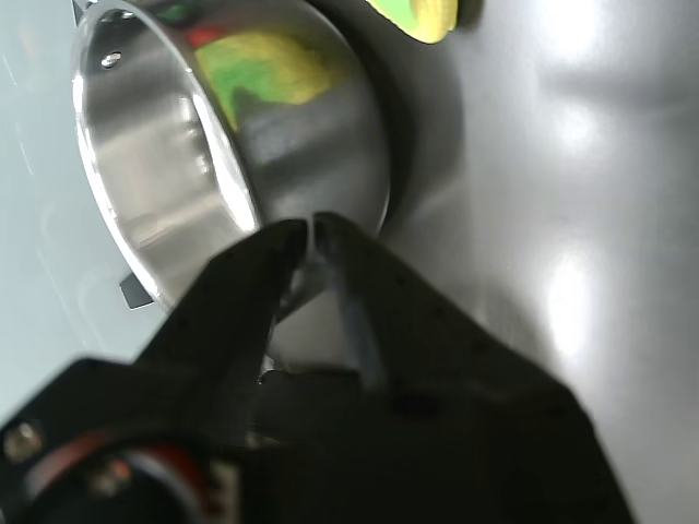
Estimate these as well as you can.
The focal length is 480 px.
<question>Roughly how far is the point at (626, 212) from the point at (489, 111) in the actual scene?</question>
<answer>0.073 metres</answer>
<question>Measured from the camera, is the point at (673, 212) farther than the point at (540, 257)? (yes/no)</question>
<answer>no</answer>
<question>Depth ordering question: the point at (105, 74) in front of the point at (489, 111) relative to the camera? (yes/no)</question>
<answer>no</answer>
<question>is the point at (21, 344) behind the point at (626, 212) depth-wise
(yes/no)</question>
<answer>yes</answer>
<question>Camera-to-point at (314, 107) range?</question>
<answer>0.183 metres</answer>
